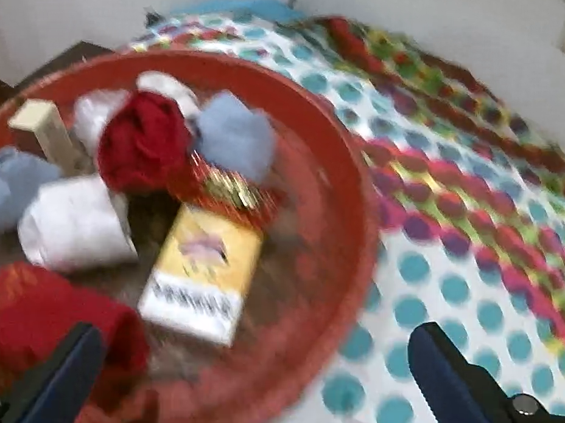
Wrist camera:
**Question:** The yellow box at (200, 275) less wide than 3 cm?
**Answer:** nope

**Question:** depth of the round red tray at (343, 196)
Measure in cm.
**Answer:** It's roughly 25 cm from the lens.

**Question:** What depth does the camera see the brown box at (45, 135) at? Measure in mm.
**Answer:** Looks like 231 mm.

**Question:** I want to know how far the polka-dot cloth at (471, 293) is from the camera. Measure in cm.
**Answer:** Roughly 23 cm from the viewpoint.

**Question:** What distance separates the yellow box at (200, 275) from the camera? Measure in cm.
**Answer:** Looks like 20 cm.

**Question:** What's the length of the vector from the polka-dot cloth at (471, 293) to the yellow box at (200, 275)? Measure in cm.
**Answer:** My estimate is 19 cm.

